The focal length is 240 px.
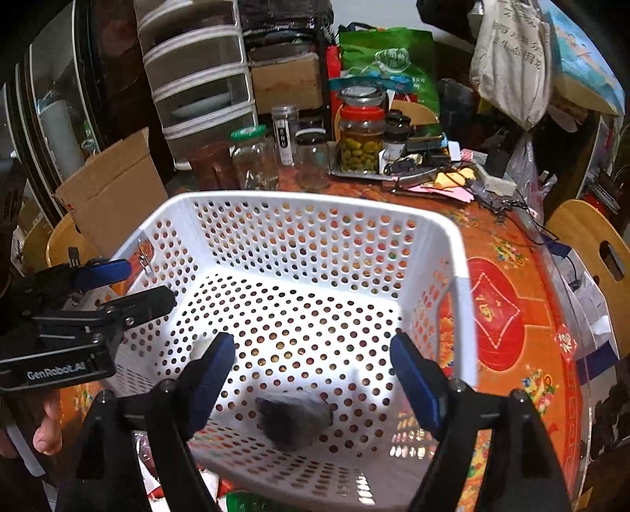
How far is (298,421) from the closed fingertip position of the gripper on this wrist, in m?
0.110

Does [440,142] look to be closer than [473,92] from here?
Yes

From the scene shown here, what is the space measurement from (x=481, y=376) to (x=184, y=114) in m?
0.711

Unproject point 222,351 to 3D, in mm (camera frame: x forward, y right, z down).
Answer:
(100, -40, 37)

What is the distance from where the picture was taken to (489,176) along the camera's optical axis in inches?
16.18

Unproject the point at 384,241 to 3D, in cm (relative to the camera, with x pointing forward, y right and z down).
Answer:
(21.6, 6.7, -2.7)

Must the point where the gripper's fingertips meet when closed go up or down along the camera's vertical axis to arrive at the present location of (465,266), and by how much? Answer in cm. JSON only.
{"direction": "up", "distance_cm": 3.9}

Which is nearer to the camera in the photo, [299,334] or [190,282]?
[299,334]

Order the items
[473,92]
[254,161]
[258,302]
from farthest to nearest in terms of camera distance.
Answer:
[473,92] > [254,161] > [258,302]

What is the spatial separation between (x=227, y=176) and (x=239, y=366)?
0.328 meters

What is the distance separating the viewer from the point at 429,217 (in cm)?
18.1

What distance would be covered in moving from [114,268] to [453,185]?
1.728 ft

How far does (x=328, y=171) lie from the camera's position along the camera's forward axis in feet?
1.462

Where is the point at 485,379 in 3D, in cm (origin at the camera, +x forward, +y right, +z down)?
(19.4, 18.9, 11.9)

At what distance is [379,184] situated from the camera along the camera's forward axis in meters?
0.458

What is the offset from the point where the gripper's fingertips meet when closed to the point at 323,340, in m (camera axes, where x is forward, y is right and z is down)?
(0.111, 0.011, 0.035)

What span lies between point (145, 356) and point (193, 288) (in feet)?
0.381

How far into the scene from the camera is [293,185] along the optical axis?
484 millimetres

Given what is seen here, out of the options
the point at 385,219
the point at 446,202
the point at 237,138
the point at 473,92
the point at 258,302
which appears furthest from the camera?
the point at 473,92

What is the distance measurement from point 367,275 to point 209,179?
1.160 feet

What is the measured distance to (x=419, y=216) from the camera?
0.185 metres

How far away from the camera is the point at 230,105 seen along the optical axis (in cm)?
42.7

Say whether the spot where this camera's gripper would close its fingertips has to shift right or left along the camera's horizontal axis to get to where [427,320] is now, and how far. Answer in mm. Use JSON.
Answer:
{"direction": "right", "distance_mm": 94}

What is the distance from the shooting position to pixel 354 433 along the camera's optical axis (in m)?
0.176

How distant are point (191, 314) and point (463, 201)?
511 millimetres

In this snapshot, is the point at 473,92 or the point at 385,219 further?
the point at 473,92

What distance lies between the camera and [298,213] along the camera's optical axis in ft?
0.761
